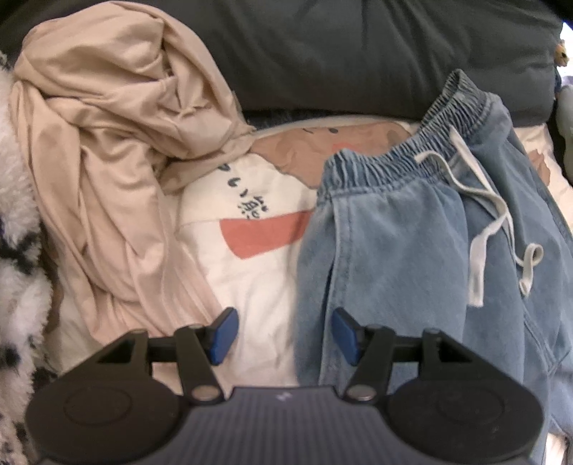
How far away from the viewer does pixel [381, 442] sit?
About 4.1 centimetres
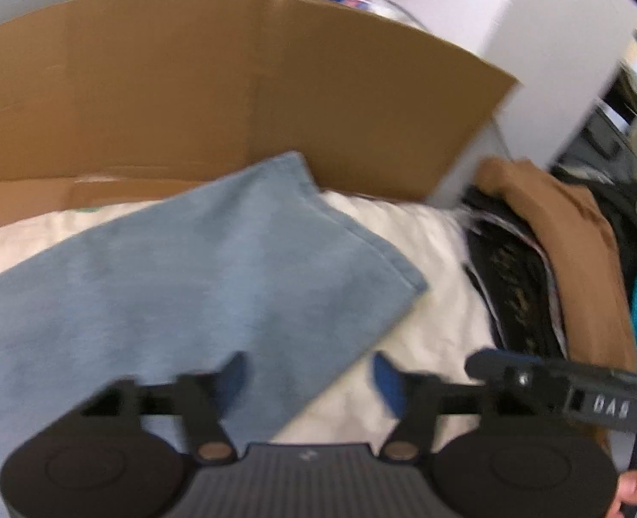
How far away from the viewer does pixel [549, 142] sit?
About 31.0 centimetres
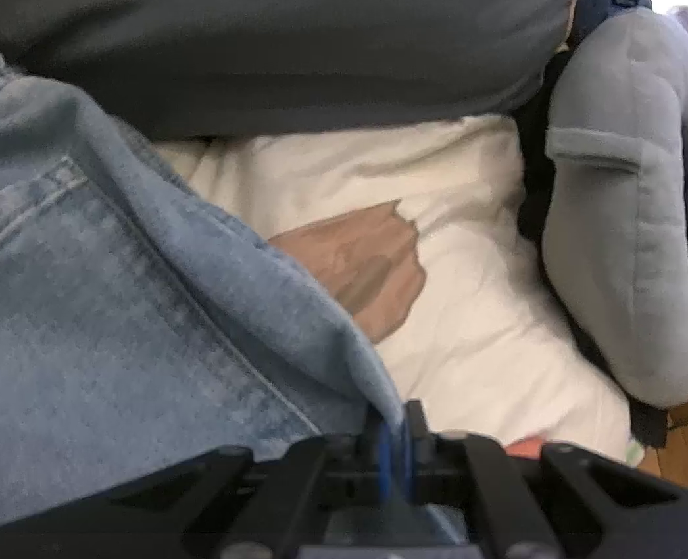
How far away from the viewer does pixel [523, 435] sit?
About 23.0 centimetres
